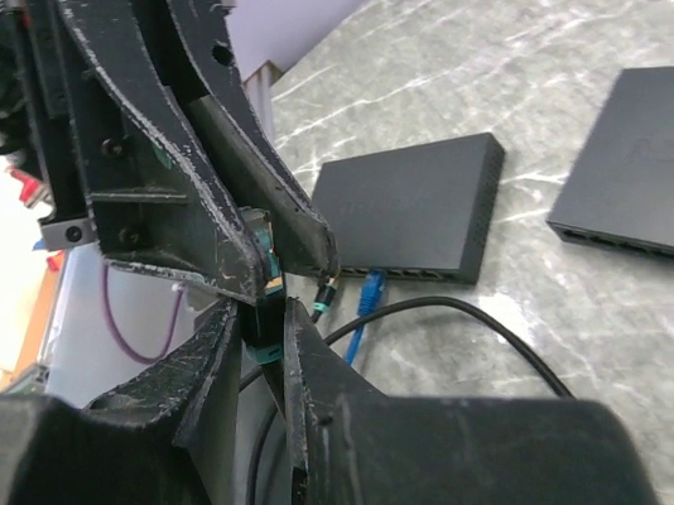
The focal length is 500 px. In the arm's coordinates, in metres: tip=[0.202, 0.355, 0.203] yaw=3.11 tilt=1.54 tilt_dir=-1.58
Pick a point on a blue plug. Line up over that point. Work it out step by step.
Blue plug: pixel (376, 279)
Where the gripper would land: (262, 310)
Gap right in the image: about -0.064 m, after correcting for the viewing angle (in raw pixels, the point is right of the landing spot)
Gap up in the image: about 0.124 m
Image right, in the arm's axes = (cos(yaw), sin(yaw)) = (cos(3.11), sin(3.11)) = (-1.000, 0.032)
Image up, in the arm's axes = (-sin(yaw), cos(yaw)) = (-0.032, -1.000)
Move = gap right * image right + gap up * image up = -0.064 * (-1.000, 0.032) + 0.124 * (-0.032, -1.000) = (0.060, -0.126) m
Target = tip + move = (0.202, 0.355) + (0.060, -0.126) = (0.262, 0.229) m
Distance to move = sqrt(0.060^2 + (-0.126)^2) = 0.140 m
Lined up before the move (within 0.02 m)? 0.140 >= 0.02, so no
